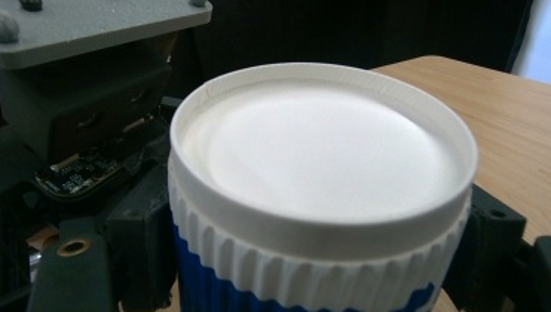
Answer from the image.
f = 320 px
Q1. Let me know the depth of point (271, 17). In metres, please.
A1. About 1.18 m from the camera.

Q2. the depth at point (315, 52) in metres?
A2. 1.32 m or so.

Q3. what is distance between point (467, 69) and point (184, 92)
In metres, please.
A3. ~0.92 m

Q4. Is it point (184, 92) or point (545, 49) that's closer to the camera?
A4. Point (184, 92) is in front.

Q5. What is the Euclidean distance between point (315, 52) and point (545, 49) in metres?
A5. roughly 1.08 m

Q6. Camera distance of point (467, 69) in metres?
A6. It's about 0.53 m away.

Q7. Depth reading at point (443, 26) in metres?
A7. I'd estimate 1.35 m.

